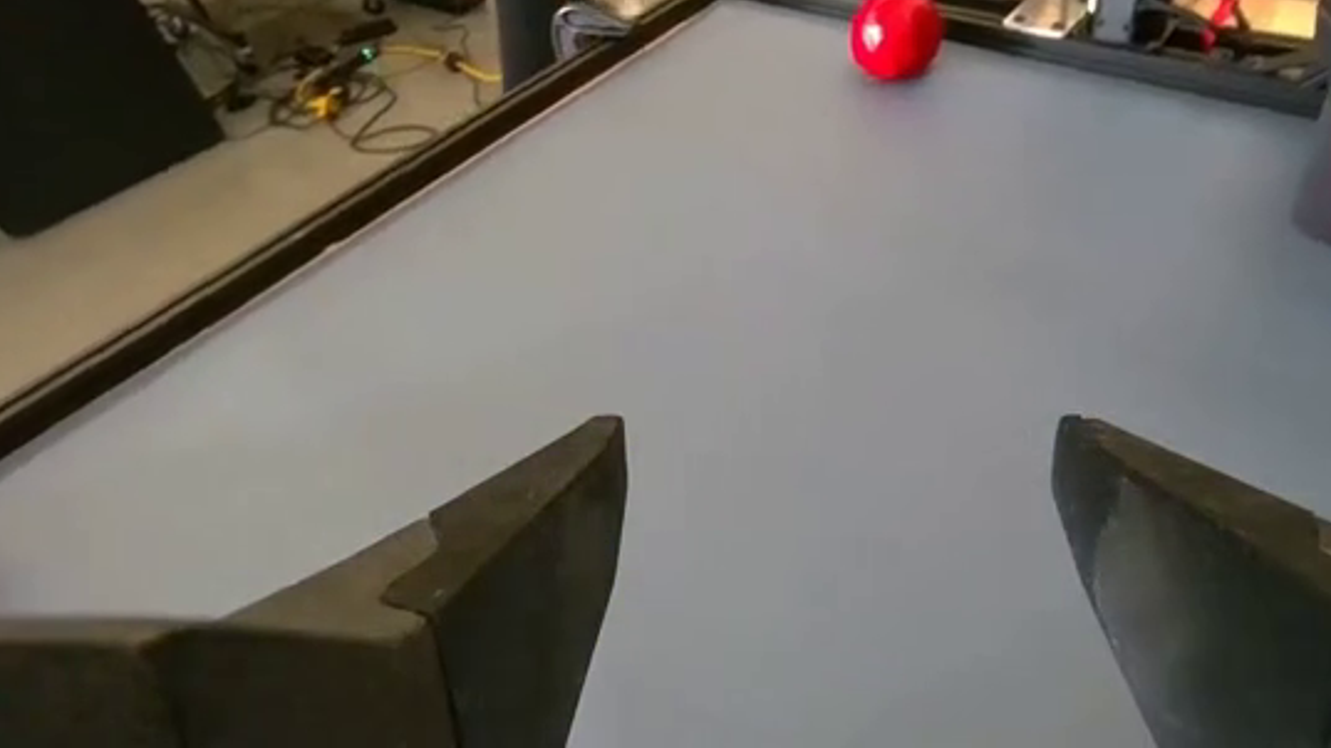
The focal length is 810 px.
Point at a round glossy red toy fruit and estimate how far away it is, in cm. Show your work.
Pixel: (898, 26)
Endpoints: (851, 33), (943, 33)
Apparent size = 943 - 851 = 92 px
Physical size ≈ 6.9 cm
Distance from the camera = focal length * physical size / apparent size = 810 * 6.9 / 92 = 60.8 cm
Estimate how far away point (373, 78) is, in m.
2.720
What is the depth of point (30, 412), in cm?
44.2
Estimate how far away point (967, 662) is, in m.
0.307
